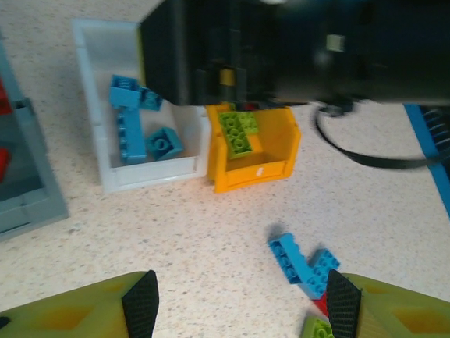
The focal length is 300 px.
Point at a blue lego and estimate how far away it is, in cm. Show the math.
Pixel: (164, 145)
Endpoints: (151, 152), (177, 136)
Apparent size = sqrt((177 - 151)^2 + (152 - 136)^2) = 31 px
Real size: about 3.7 cm
Distance from the camera = focal length * real size / apparent size = 300 * 3.7 / 31 = 35.8 cm
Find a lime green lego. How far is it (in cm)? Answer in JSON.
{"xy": [317, 335], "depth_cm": 37.2}
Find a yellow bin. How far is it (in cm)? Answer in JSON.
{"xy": [284, 144], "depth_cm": 41.2}
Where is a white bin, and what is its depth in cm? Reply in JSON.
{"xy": [106, 44], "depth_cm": 34.7}
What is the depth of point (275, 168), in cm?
40.7
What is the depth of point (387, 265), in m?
0.486
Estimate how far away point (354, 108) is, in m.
0.165
